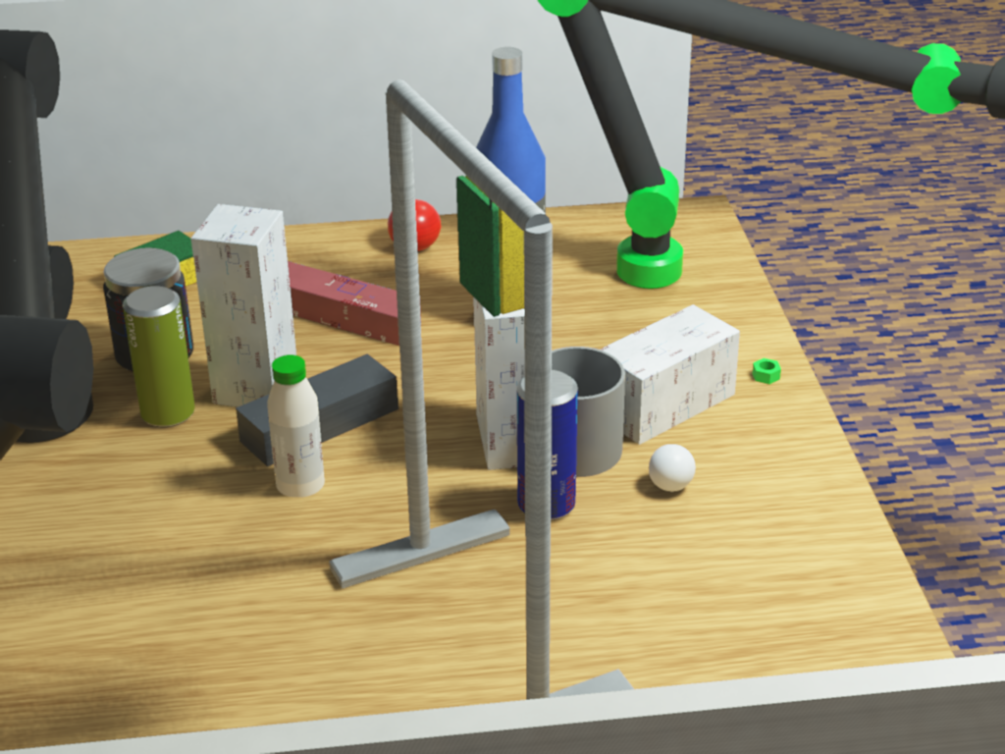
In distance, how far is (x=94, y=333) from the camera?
5.843ft

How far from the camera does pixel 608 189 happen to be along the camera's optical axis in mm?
2300

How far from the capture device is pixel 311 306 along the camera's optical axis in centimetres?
178.4

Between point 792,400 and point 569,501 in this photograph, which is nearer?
point 569,501

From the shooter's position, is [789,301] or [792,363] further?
[789,301]

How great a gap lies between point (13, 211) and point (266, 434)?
1.223 ft

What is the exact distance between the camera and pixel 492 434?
5.088 feet

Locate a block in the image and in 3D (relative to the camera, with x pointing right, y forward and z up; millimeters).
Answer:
(339, 403), at (-156, 1604, -25)

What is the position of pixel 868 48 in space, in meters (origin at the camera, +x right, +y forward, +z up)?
(0.386, 1.768, 0.346)

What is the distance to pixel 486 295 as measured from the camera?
1.168 meters

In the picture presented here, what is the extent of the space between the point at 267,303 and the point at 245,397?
0.365ft

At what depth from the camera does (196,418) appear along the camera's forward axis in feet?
5.411

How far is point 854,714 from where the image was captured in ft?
3.011

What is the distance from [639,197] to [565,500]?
0.424 metres

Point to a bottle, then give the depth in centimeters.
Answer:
[294,429], 150.0 centimeters

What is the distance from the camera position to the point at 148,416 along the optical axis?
163.0 cm

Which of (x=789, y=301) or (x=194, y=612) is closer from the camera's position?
(x=194, y=612)

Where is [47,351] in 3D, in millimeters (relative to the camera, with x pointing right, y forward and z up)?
(-306, 1126, 17)

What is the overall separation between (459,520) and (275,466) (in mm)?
182
